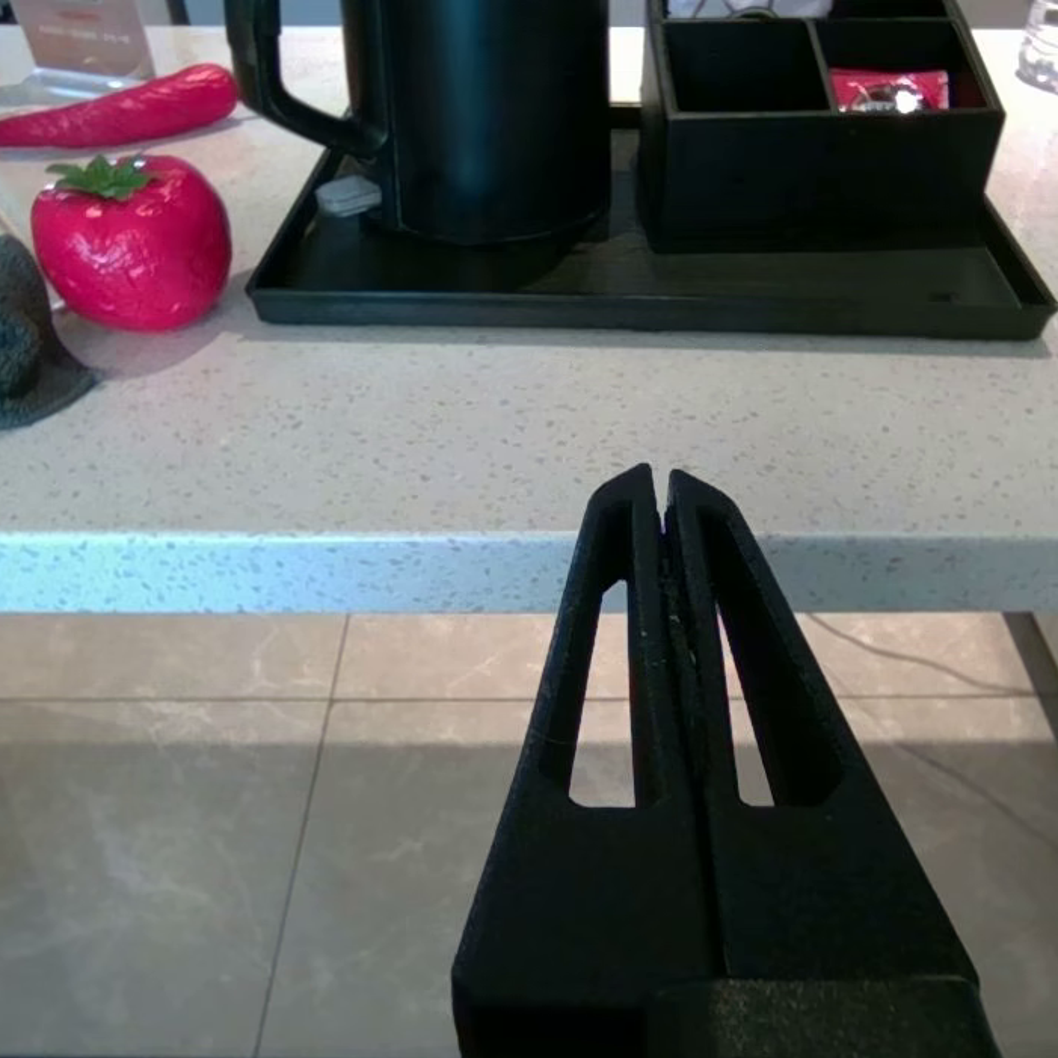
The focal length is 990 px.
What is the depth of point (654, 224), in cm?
52.3
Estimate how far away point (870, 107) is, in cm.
52.4
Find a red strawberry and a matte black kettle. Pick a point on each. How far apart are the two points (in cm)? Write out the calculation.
Red strawberry: pixel (129, 221), depth ≈ 39.3 cm
Matte black kettle: pixel (477, 73), depth ≈ 45.3 cm
Gap across the image ≈ 16.0 cm
Depth gap = 45.3 − 39.3 = 6.0 cm
Distance = √(gap across the image² + depth gap²) = √(16.0² + 6.0²) = 17.1 cm
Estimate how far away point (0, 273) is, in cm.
38.3
